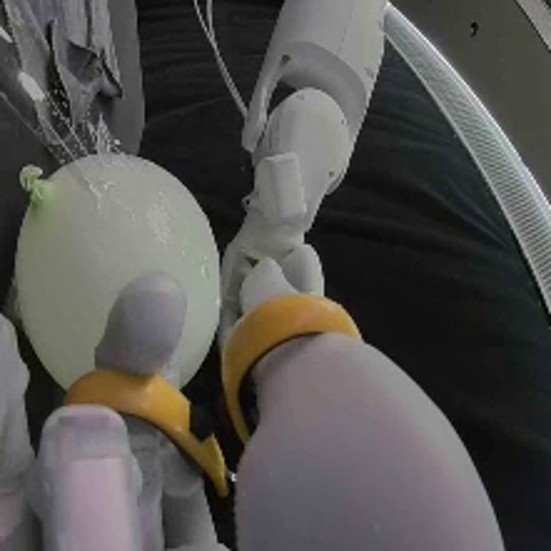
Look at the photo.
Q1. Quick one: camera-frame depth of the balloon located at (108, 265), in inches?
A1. Around 7.3 in

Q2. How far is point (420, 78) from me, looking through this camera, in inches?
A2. Around 88.2 in

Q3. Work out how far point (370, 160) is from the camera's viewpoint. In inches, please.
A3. Around 58.4 in

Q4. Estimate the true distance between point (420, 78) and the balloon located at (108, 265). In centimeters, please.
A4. Around 260.8 cm

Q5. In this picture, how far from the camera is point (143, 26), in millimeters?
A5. Around 1824 mm

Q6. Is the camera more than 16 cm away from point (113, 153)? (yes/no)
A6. Yes

